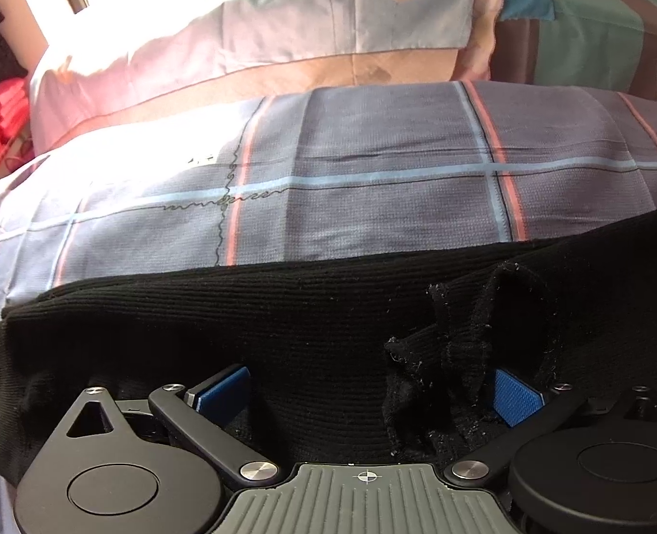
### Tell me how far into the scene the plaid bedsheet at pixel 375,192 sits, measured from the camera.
Roughly 7.9 in.

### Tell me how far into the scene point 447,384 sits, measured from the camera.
Roughly 5.1 in.

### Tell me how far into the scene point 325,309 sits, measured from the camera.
Roughly 5.9 in.

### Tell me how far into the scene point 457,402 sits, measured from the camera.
Roughly 5.0 in.

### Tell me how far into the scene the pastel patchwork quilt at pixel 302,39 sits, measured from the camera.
Roughly 21.5 in.

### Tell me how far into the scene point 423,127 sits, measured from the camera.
Roughly 8.6 in.

